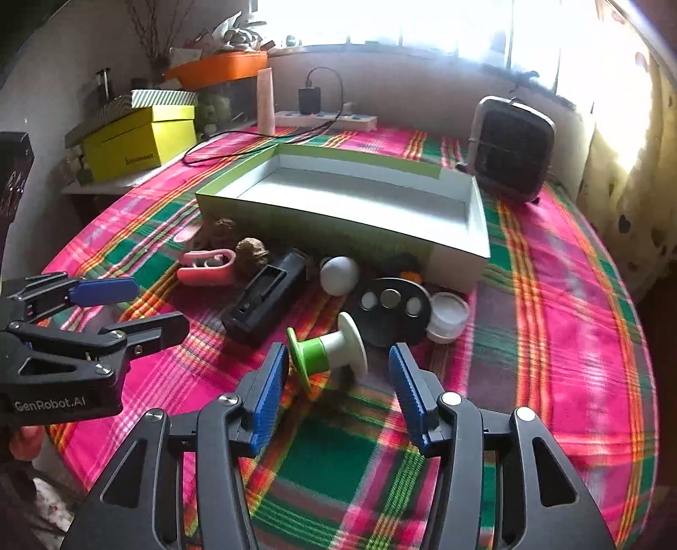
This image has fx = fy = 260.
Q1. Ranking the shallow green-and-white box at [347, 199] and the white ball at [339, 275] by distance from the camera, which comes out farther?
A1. the shallow green-and-white box

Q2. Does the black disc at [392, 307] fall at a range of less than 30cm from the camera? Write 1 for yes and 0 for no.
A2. 1

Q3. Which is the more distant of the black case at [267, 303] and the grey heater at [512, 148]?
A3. the grey heater

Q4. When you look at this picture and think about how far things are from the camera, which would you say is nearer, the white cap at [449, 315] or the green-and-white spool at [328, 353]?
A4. the green-and-white spool

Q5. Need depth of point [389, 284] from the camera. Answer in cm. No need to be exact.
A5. 15cm

